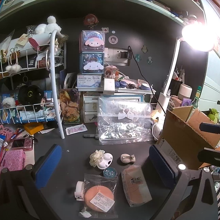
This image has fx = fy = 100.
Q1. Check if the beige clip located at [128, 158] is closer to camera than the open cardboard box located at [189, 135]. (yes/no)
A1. no

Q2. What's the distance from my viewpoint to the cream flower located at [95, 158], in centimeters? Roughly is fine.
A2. 26 cm

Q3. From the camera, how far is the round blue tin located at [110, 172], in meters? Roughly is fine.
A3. 0.24 m

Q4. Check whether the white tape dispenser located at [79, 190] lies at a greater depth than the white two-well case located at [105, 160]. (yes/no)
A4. no

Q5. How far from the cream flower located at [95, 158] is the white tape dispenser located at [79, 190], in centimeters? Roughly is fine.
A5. 11 cm

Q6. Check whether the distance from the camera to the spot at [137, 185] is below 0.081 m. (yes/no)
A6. no

